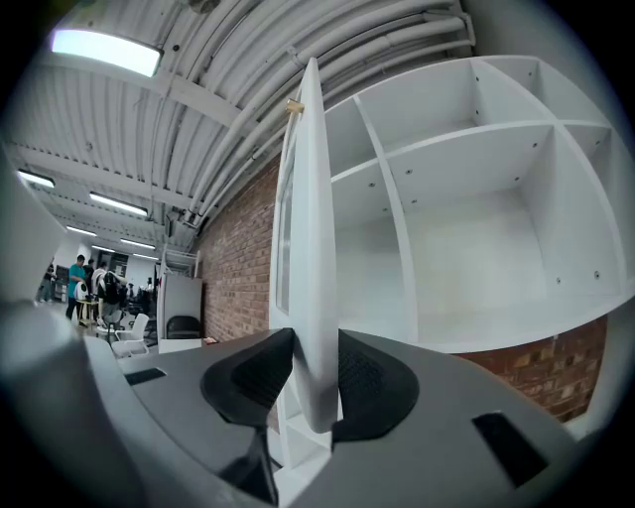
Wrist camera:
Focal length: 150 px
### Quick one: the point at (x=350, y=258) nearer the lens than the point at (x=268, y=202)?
Yes

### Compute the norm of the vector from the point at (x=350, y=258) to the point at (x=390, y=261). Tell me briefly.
The distance of the point at (x=350, y=258) from the point at (x=390, y=261) is about 128 millimeters.

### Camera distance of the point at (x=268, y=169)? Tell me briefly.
The camera sees the point at (x=268, y=169) at a depth of 1234 millimeters.

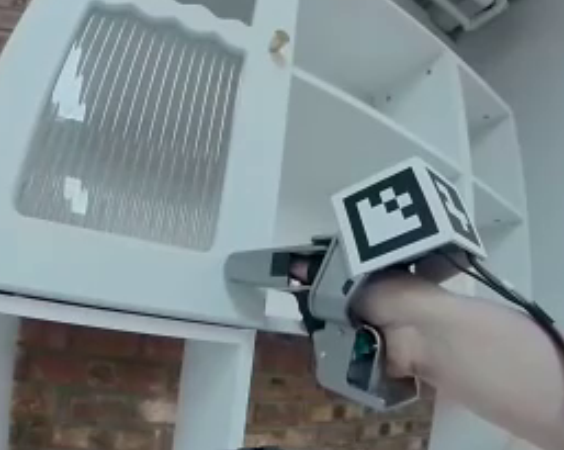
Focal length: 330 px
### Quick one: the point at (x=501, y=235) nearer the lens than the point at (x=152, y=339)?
No

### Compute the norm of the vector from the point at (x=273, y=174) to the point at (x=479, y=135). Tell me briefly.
The distance of the point at (x=273, y=174) from the point at (x=479, y=135) is about 818 millimeters.

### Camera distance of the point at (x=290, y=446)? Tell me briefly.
The camera sees the point at (x=290, y=446) at a depth of 609 millimeters.

